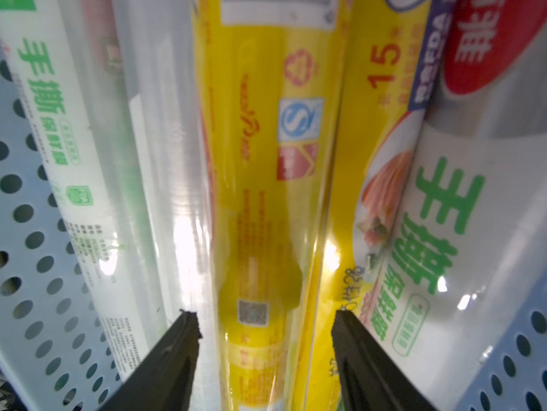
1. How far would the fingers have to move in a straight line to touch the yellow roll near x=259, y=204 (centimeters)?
5.4 cm.
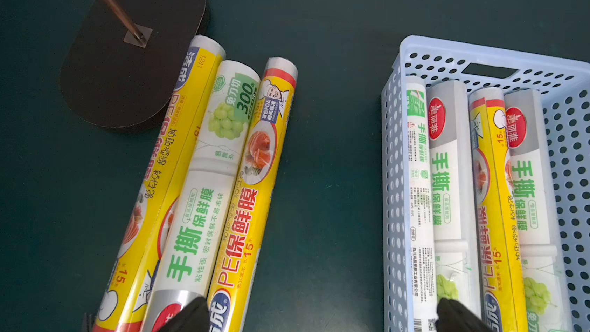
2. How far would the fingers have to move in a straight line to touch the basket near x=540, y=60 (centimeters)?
35.8 cm.
